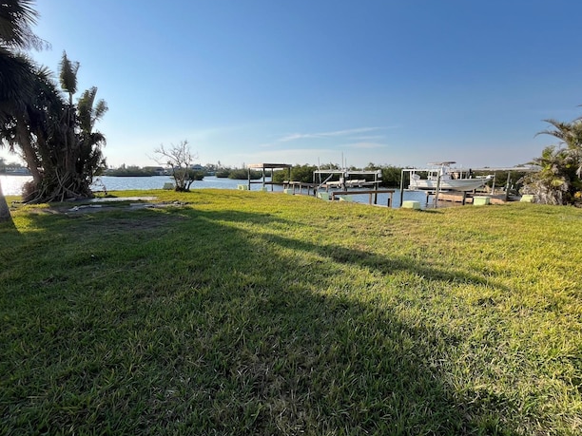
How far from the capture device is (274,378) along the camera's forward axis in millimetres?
1406

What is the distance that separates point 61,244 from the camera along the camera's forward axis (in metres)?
3.72

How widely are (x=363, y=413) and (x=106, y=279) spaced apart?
249 cm

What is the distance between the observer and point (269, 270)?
9.12 feet

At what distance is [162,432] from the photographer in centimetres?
111

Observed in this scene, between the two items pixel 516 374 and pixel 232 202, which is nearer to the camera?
pixel 516 374

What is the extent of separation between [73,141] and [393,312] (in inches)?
504

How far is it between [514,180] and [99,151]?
32.7 metres

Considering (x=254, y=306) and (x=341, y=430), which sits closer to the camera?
(x=341, y=430)

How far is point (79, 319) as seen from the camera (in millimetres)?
1854

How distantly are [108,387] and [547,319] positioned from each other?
9.31 ft

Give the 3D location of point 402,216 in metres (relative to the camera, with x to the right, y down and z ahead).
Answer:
(2.80, -0.05, 6.68)

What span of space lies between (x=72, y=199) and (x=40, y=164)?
1776mm

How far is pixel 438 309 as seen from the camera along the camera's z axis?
2.07 metres

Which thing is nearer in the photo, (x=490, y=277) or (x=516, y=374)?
(x=516, y=374)

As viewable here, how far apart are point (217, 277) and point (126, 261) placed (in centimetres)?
128

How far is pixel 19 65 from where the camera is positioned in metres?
6.24

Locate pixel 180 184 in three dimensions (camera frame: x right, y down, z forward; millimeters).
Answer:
(-6348, -1911, 15135)

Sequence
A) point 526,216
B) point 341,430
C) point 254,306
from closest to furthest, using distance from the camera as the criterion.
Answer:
point 341,430 → point 254,306 → point 526,216

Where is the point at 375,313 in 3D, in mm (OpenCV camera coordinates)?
(622, 711, 1972)

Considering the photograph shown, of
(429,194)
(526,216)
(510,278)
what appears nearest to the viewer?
(510,278)

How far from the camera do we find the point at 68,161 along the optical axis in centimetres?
1026

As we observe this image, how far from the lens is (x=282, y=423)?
115cm
